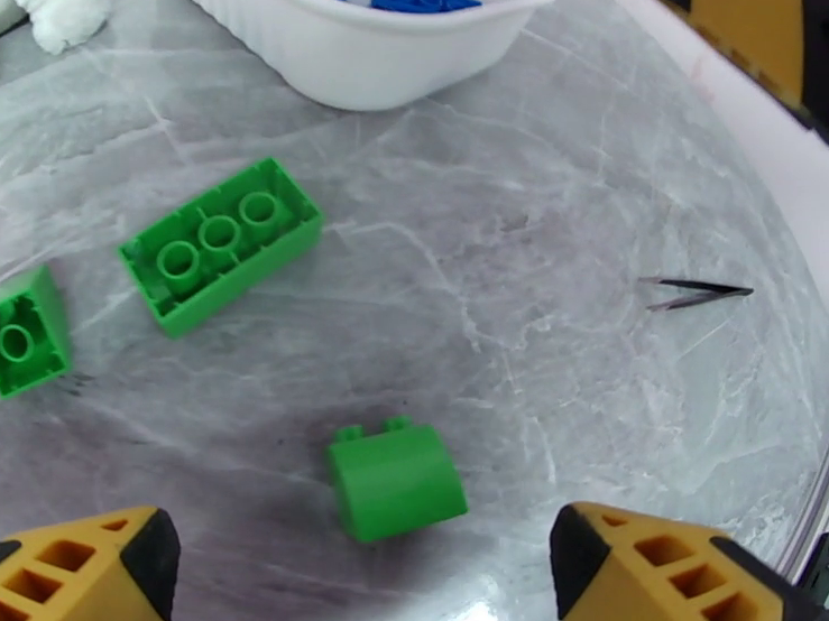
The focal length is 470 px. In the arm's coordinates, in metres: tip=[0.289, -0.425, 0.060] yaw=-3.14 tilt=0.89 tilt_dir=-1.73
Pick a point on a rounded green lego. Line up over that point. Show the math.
Rounded green lego: pixel (396, 481)
Spot straight below the gripper: (357, 525)
Offset right in the image ≈ 0.011 m
Offset up in the image ≈ 0.012 m
Image right, in the arm's axes = (cos(yaw), sin(yaw)) = (cos(-3.14), sin(-3.14)) = (-1.000, -0.002)
Image up, in the arm's axes = (-sin(yaw), cos(yaw)) = (0.002, -1.000)
Move = offset right × image right + offset up × image up = 0.011 × (-1.000, -0.002) + 0.012 × (0.002, -1.000) = (-0.011, -0.012) m
New position = tip + move = (0.289, -0.425) + (-0.011, -0.012) = (0.278, -0.437) m
Length of the move = √((-0.011)² + (-0.012)²) = 0.016 m
Lined up to begin with (within 0.02 m)? 0.016 < 0.02, so yes
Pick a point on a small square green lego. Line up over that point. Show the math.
Small square green lego: pixel (18, 331)
Spot straight below the gripper: (357, 525)
Offset right in the image ≈ -0.112 m
Offset up in the image ≈ 0.047 m
Image right, in the arm's axes = (cos(yaw), sin(yaw)) = (cos(-3.14), sin(-3.14)) = (-1.000, -0.002)
Image up, in the arm's axes = (-sin(yaw), cos(yaw)) = (0.002, -1.000)
Move = offset right × image right + offset up × image up = -0.112 × (-1.000, -0.002) + 0.047 × (0.002, -1.000) = (0.112, -0.047) m
New position = tip + move = (0.289, -0.425) + (0.112, -0.047) = (0.401, -0.472) m
Length of the move = √(0.112² + (-0.047)²) = 0.121 m
Lined up to begin with (within 0.02 m)? 0.121 ≥ 0.02, so no
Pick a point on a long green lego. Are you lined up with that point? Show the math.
Long green lego: pixel (219, 247)
Spot straight below the gripper: (357, 525)
Offset right in the image ≈ -0.044 m
Offset up in the image ≈ 0.081 m
Image right, in the arm's axes = (cos(yaw), sin(yaw)) = (cos(-3.14), sin(-3.14)) = (-1.000, -0.002)
Image up, in the arm's axes = (-sin(yaw), cos(yaw)) = (0.002, -1.000)
Move = offset right × image right + offset up × image up = -0.044 × (-1.000, -0.002) + 0.081 × (0.002, -1.000) = (0.044, -0.081) m
New position = tip + move = (0.289, -0.425) + (0.044, -0.081) = (0.333, -0.506) m
Length of the move = √(0.044² + (-0.081)²) = 0.092 m
Lined up (within 0.02 m)? 0.092 ≥ 0.02, so no
